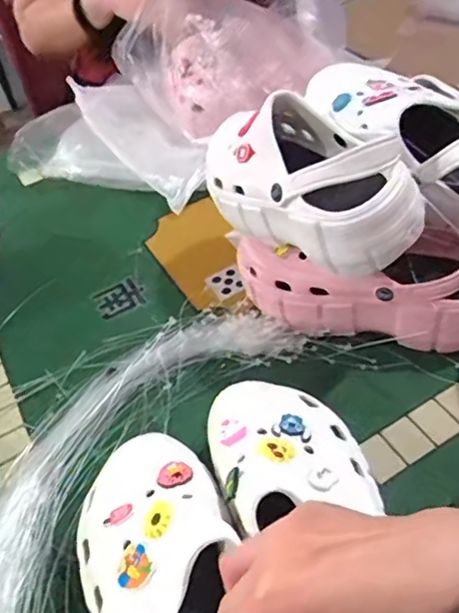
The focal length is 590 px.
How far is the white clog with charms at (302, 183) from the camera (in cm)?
53.4
